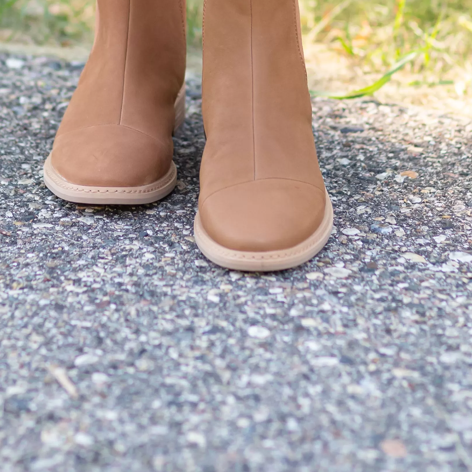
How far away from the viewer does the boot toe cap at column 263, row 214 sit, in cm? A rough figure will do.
approximately 96cm
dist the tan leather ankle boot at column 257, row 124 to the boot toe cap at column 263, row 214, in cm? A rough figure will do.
approximately 7cm
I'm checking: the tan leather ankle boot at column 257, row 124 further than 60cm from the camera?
yep
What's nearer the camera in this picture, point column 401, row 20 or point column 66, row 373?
point column 66, row 373
